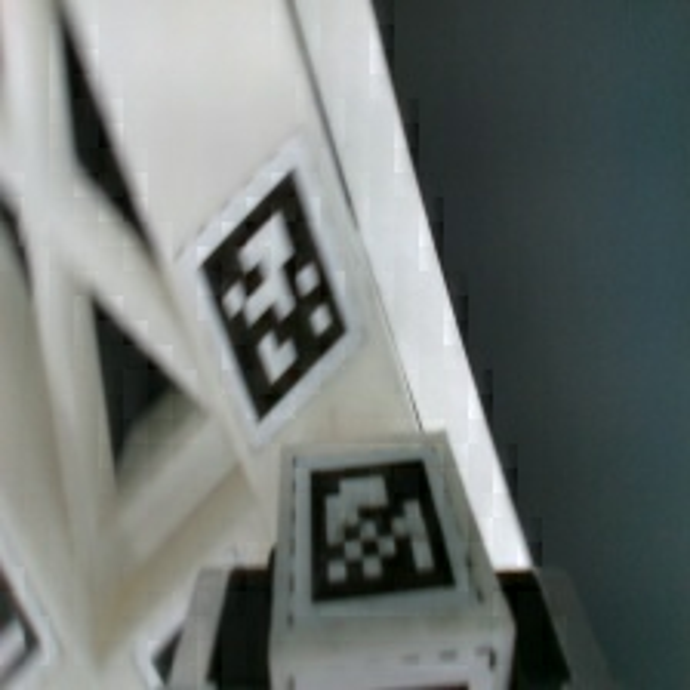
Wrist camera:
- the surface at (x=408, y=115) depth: 18.1 centimetres
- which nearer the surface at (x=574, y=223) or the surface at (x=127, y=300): the surface at (x=127, y=300)
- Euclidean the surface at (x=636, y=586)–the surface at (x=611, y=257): 9.4 centimetres
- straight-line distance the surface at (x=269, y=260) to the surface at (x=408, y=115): 10.7 centimetres
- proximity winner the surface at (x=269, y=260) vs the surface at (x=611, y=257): the surface at (x=269, y=260)
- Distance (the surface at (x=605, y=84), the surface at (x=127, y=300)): 17.3 centimetres
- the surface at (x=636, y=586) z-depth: 22.8 centimetres
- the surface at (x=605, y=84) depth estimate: 18.4 centimetres
